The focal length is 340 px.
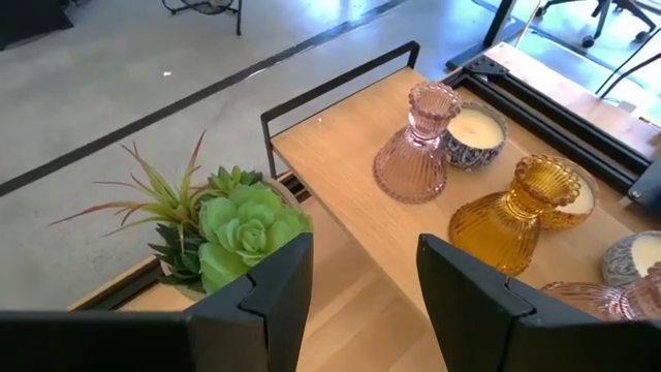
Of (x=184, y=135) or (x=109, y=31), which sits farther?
(x=109, y=31)

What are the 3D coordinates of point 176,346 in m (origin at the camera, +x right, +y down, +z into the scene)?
(-0.017, 0.017, 0.036)

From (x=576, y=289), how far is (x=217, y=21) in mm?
2539

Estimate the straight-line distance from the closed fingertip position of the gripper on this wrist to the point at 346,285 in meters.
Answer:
0.316

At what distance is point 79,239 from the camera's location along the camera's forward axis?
1356 mm

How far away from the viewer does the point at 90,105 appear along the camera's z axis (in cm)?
178.0

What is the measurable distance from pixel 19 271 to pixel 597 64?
3.160 metres

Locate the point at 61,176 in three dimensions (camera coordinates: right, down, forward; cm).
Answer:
(-125.5, -6.0, 152.5)

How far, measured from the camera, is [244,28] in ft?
7.244

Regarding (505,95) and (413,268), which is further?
(505,95)

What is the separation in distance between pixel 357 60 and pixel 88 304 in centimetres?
196.9

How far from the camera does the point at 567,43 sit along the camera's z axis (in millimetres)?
2171

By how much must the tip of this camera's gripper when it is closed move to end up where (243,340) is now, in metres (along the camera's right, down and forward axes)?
(-0.023, 0.003, -0.061)

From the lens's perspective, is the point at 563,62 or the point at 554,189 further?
the point at 563,62

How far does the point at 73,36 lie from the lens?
210.7 cm

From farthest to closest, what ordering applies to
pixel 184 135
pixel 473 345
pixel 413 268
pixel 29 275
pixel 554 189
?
pixel 184 135 > pixel 29 275 > pixel 413 268 > pixel 554 189 > pixel 473 345

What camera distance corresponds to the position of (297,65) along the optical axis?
201.7 centimetres

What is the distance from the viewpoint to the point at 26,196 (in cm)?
145.6

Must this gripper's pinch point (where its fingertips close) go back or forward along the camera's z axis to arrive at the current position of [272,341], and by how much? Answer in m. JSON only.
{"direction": "back", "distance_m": 0.048}

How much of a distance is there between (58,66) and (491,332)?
8.567ft

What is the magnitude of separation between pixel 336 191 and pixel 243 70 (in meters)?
1.895

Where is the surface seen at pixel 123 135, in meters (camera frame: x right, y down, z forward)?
(-1.059, -0.269, 1.670)

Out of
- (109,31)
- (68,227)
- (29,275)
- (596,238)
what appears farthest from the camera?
(109,31)

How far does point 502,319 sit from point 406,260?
21.6cm

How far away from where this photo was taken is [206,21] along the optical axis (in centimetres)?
224.6

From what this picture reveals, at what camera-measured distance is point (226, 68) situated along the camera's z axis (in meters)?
1.980

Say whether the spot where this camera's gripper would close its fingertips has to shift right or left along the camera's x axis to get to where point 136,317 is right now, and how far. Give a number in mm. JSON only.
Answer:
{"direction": "left", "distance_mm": 31}
